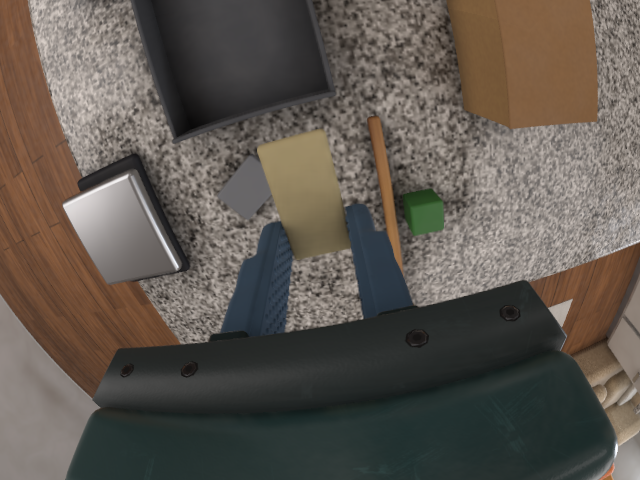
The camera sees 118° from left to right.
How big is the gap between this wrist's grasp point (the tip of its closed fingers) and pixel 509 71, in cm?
21.5

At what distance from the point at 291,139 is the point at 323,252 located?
5.7cm

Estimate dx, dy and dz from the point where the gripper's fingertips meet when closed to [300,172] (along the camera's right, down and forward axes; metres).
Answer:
(-0.007, -0.024, -0.022)

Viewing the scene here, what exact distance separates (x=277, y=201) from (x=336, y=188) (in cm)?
2.7

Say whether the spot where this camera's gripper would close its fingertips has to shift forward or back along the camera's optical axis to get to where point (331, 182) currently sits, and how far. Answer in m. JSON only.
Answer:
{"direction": "back", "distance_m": 0.019}

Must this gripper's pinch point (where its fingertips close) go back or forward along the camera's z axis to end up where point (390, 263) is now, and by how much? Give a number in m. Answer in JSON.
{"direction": "back", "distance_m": 0.053}

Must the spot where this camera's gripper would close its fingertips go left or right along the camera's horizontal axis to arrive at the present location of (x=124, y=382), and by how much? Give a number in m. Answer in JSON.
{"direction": "left", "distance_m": 0.048}

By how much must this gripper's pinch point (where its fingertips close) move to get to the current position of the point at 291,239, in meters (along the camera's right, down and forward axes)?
(-0.013, 0.004, -0.004)

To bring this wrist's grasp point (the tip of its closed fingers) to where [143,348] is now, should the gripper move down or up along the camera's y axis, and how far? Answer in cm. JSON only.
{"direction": "down", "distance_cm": 3.4}

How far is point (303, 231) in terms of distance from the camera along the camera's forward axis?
14.6cm

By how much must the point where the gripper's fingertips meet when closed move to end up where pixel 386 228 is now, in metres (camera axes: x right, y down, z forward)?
(0.083, -0.010, 0.226)

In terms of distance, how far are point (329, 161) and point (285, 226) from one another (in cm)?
3.7

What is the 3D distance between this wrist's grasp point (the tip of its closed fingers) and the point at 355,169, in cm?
21.8

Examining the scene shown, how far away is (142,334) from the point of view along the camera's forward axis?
187.8 centimetres

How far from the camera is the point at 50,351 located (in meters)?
2.130

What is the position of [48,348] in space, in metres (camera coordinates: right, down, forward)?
(-2.680, 1.071, 2.106)

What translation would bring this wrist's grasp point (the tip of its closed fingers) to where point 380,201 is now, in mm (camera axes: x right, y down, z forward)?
(75, -42, 221)

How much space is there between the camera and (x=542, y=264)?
43.1 cm

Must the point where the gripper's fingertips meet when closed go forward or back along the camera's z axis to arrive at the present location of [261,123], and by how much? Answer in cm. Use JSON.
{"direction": "forward", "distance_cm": 17.0}

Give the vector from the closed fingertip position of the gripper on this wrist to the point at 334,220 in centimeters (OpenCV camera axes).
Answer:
(0.8, -0.4, -1.0)
